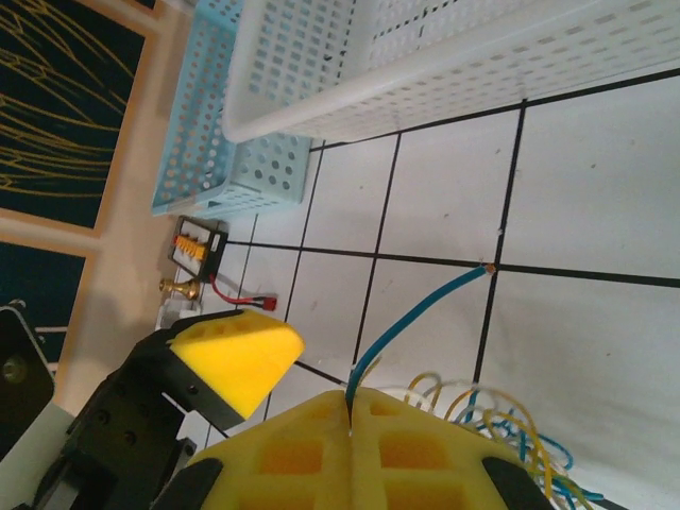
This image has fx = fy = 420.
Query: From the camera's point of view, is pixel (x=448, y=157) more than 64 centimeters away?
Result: no
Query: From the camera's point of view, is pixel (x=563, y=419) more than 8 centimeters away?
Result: yes
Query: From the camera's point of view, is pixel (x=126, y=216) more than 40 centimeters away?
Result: yes
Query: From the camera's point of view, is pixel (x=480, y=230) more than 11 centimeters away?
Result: yes
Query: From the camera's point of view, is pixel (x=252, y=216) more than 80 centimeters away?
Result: no
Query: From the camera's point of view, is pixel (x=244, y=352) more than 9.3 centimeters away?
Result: yes
